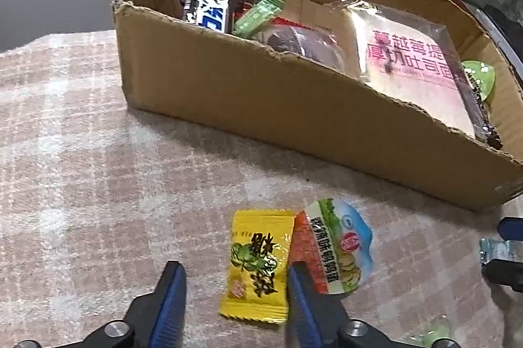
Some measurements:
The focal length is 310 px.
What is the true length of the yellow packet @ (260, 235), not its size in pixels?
About 4.6 centimeters.
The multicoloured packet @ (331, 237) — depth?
It's 12.6 centimeters away.
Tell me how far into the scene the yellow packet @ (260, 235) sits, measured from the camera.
About 12.8 centimeters.
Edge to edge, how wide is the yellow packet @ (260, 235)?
Probably around 2.3 centimeters.
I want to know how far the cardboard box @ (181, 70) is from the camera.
Somewhere near 11.7 centimeters.
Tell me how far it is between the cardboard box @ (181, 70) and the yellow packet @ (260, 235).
roughly 7.4 centimeters
